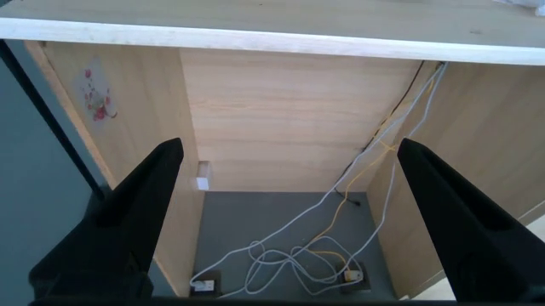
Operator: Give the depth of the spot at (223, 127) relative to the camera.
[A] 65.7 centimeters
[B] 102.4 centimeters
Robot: [B] 102.4 centimeters
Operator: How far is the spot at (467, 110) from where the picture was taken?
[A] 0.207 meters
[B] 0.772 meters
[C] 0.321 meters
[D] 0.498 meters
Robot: [B] 0.772 meters
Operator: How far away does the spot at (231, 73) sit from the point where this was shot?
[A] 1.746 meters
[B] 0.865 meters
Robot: [B] 0.865 meters
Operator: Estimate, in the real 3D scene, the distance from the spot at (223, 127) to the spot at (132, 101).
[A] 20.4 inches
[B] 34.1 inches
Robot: [A] 20.4 inches
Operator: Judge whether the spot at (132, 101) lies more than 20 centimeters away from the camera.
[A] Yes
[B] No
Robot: [A] Yes
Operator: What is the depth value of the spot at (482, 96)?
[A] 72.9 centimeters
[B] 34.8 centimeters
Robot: [A] 72.9 centimeters
